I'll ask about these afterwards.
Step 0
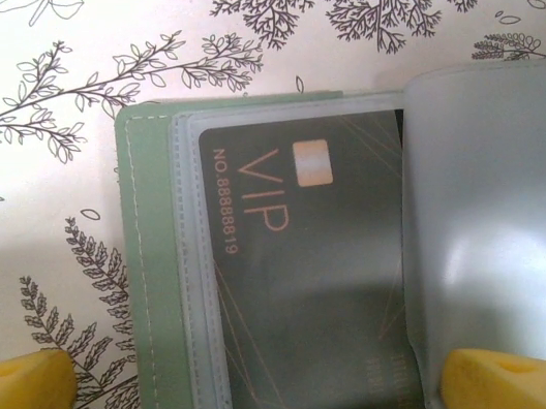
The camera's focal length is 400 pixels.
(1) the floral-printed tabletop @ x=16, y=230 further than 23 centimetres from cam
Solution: No
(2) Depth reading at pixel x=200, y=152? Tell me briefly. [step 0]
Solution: Judging by eye, pixel x=200, y=152 is 9.6 centimetres from the camera.
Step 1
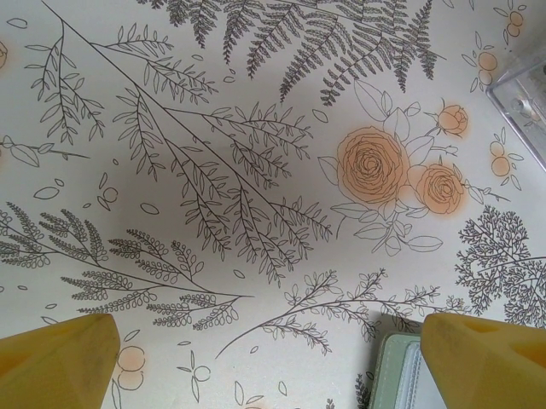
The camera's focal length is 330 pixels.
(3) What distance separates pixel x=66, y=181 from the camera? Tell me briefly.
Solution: Along the camera's viewing axis, pixel x=66, y=181 is 13.4 centimetres out.
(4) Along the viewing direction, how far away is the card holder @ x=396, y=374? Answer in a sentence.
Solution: The card holder @ x=396, y=374 lies at roughly 15.3 centimetres from the camera.
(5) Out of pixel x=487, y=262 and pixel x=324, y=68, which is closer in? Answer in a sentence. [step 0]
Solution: Looking at pixel x=487, y=262 and pixel x=324, y=68, the camera sits closer to pixel x=487, y=262.
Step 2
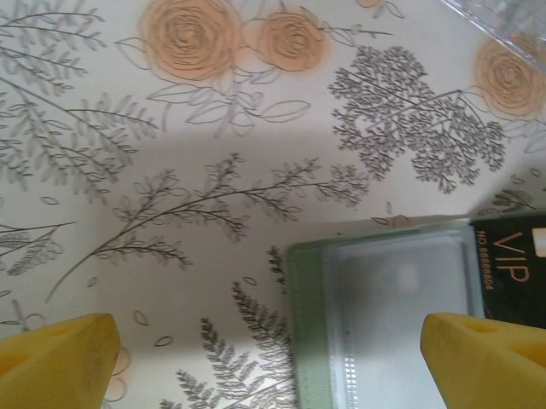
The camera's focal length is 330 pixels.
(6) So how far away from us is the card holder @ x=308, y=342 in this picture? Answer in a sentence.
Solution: Judging by eye, the card holder @ x=308, y=342 is 12.9 centimetres from the camera.
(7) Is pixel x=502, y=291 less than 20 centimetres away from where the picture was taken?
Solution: Yes
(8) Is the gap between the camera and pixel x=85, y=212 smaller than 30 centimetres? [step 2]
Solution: Yes
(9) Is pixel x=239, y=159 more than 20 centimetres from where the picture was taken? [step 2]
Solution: No
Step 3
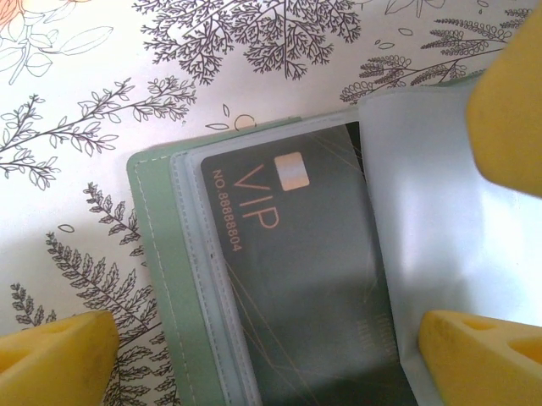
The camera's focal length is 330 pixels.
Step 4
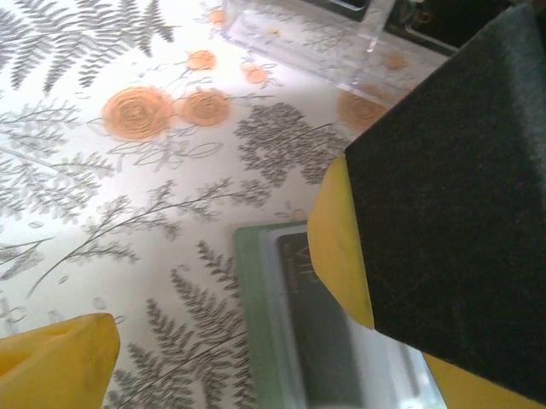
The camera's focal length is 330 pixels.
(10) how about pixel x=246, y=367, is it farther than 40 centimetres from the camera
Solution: No
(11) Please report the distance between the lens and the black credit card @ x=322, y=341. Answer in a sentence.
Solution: The distance between the lens and the black credit card @ x=322, y=341 is 15.6 centimetres.
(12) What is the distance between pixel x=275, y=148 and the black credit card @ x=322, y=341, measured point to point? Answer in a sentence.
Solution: The vector from pixel x=275, y=148 to the black credit card @ x=322, y=341 has a length of 11.2 centimetres.
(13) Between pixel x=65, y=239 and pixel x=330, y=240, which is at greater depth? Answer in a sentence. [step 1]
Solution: Between pixel x=65, y=239 and pixel x=330, y=240, the one lying at greater depth is pixel x=330, y=240.
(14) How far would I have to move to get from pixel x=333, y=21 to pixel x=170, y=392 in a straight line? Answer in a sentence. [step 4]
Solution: Measured in 3D, the distance from pixel x=333, y=21 to pixel x=170, y=392 is 26.1 centimetres.
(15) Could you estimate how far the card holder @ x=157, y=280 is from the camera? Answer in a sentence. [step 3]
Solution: The card holder @ x=157, y=280 has a depth from the camera of 9.5 centimetres.
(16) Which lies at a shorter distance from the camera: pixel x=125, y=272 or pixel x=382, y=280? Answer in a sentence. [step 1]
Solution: Comparing pixel x=125, y=272 and pixel x=382, y=280, the smaller distance from the camera belongs to pixel x=125, y=272.
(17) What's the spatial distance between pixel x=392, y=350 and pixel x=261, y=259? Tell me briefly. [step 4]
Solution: The Euclidean distance from pixel x=392, y=350 to pixel x=261, y=259 measures 7.6 centimetres.
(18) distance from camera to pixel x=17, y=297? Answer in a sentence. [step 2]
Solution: From where the picture was taken, pixel x=17, y=297 is about 11.8 centimetres away.
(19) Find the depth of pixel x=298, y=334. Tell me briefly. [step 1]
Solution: The distance between the lens and pixel x=298, y=334 is 15.1 centimetres.
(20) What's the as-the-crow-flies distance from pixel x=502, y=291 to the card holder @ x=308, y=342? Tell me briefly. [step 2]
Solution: Straight-line distance, pixel x=502, y=291 to the card holder @ x=308, y=342: 8.1 centimetres.
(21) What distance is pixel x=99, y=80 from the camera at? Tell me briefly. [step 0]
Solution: The range from the camera to pixel x=99, y=80 is 11.1 centimetres.
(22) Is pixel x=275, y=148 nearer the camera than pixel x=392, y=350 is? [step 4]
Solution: No
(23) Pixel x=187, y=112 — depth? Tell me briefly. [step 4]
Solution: The depth of pixel x=187, y=112 is 20.6 centimetres.
